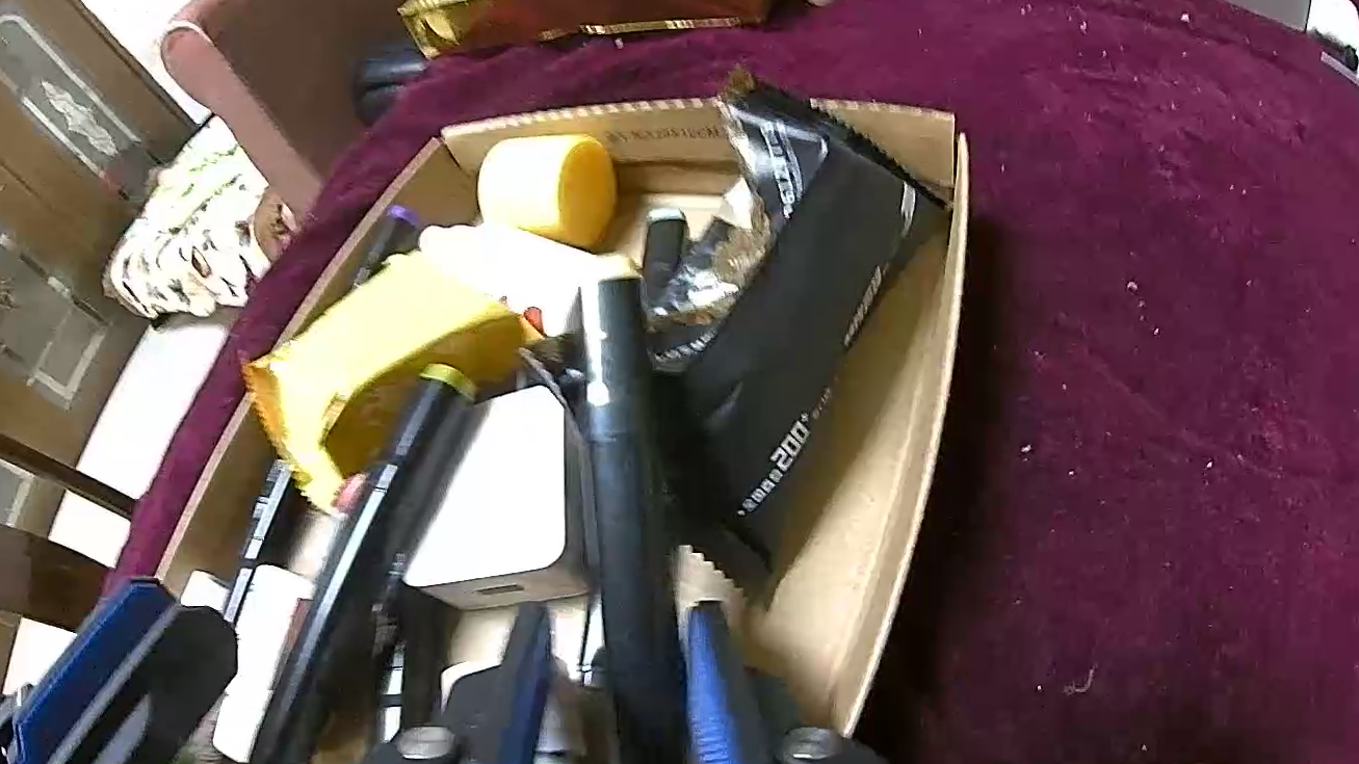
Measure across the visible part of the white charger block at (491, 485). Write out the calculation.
Actual size ≈ 5.3 cm
Endpoints: (486, 402), (499, 607)
Size in the image = √((499 − 486)² + (607 − 402)²) = 205 px
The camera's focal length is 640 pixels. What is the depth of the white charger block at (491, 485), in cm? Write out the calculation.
Distance = focal length × actual size / size in the image = 640 × 5.3 / 205 = 16.5 cm
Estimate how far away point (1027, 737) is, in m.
0.110
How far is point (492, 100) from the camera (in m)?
0.301
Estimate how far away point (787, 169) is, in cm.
14.4
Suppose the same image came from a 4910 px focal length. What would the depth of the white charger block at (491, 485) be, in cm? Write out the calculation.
Distance = focal length × actual size / size in the image = 4910 × 5.3 / 205 = 126.9 cm
